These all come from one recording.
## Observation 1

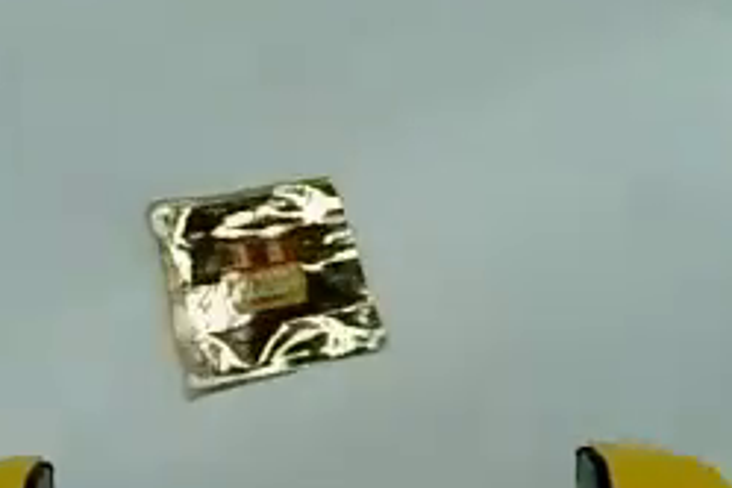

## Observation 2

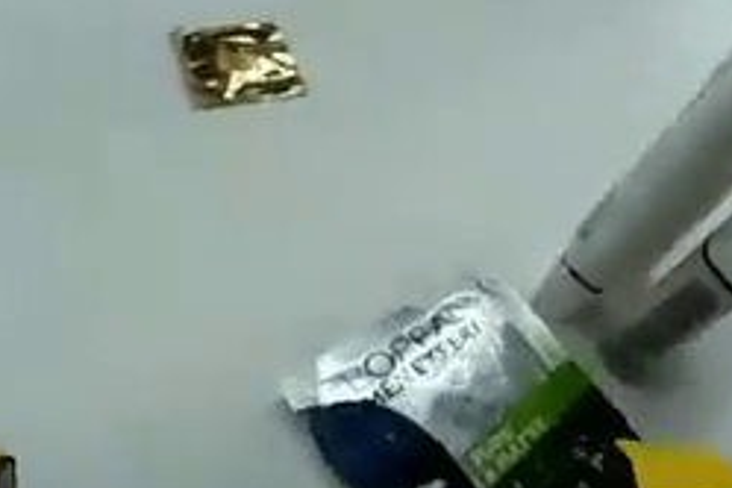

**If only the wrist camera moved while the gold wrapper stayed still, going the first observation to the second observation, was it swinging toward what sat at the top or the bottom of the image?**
the bottom

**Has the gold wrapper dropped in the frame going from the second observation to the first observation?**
yes

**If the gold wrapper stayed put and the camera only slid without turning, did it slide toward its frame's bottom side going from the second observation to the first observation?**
no

